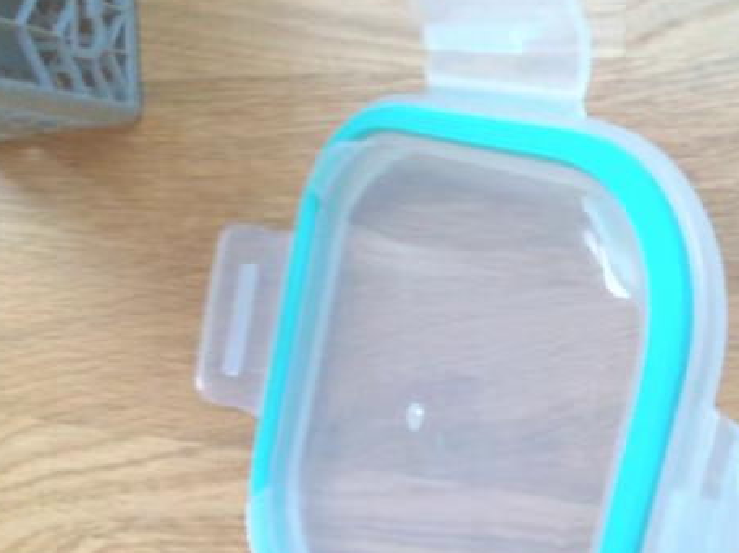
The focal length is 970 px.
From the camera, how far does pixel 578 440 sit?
0.220 m

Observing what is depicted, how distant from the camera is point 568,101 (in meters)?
0.217

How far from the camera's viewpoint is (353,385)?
249 millimetres

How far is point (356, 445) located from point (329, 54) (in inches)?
3.95

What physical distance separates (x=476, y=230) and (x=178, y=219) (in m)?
0.091

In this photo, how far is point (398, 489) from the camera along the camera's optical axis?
9.60 inches

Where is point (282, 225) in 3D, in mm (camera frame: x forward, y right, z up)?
(258, -23, 14)

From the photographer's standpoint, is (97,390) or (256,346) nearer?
(256,346)

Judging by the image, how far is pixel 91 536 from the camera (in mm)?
295

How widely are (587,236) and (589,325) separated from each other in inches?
0.79

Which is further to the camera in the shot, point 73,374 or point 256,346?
point 73,374

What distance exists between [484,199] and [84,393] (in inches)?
5.49

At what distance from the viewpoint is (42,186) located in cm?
30.0

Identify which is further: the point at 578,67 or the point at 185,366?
the point at 185,366

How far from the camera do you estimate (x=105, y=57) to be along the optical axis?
0.883ft

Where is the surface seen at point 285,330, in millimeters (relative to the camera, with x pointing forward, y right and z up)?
(257, -22, -14)

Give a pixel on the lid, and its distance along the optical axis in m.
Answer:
[490, 384], 0.230 m

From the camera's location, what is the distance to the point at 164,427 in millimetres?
280
